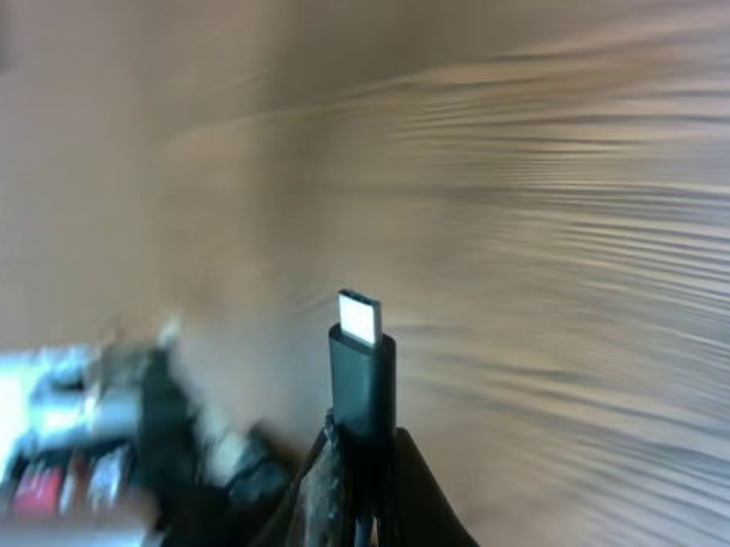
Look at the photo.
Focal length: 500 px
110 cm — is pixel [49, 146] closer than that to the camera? yes
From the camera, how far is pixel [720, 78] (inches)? 7 in
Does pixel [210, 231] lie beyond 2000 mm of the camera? no
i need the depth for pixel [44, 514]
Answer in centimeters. 35 cm
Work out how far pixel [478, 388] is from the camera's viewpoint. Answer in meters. 0.30 m
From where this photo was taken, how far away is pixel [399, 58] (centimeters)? 33 cm
